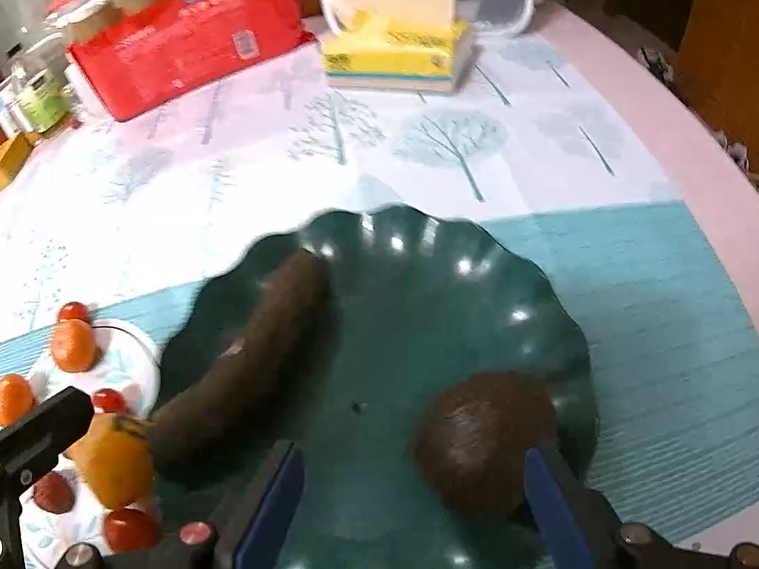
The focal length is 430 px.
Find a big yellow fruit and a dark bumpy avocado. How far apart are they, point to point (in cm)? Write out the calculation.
Big yellow fruit: at (112, 459), depth: about 17.7 cm
Dark bumpy avocado: at (475, 434), depth: about 16.3 cm
Offset in the image plane: about 18.6 cm
Depth offset = 17.7 - 16.3 = 1.4 cm
Straight-line distance = sqrt(offset in the image plane^2 + depth offset^2) = sqrt(18.6^2 + 1.4^2) = 18.7 cm
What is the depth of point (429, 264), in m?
0.251
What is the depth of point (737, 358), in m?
0.221
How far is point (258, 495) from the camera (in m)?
0.086
